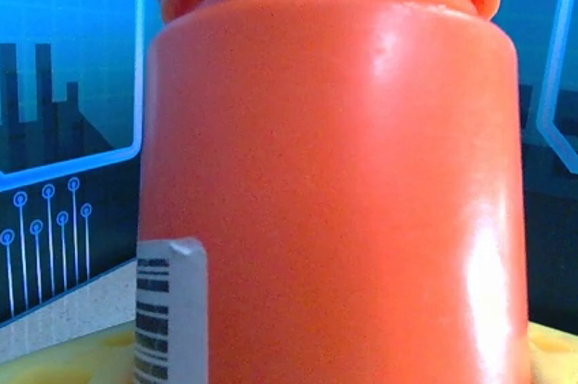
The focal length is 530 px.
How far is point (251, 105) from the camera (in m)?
0.05
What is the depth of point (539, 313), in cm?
66.4
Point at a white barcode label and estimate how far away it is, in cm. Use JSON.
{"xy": [169, 383], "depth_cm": 5.4}
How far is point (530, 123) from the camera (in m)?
0.63
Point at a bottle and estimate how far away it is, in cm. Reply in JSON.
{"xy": [333, 115], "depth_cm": 5.1}
